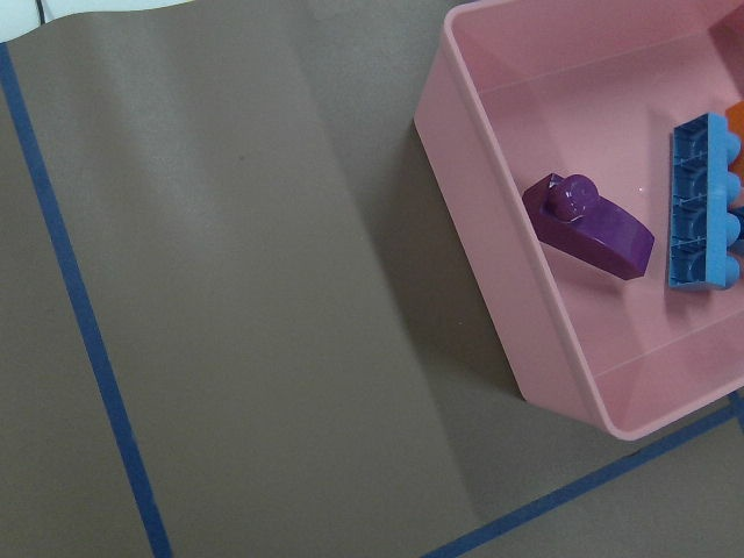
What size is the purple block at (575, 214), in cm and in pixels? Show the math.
Actual size ~ 9.6 cm
Opposite edges: (527, 192), (650, 249)
Apparent size = sqrt((650 - 527)**2 + (249 - 192)**2) = 136 px
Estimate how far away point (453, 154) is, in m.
0.333
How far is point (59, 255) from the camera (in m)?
0.328
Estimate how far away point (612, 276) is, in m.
0.396
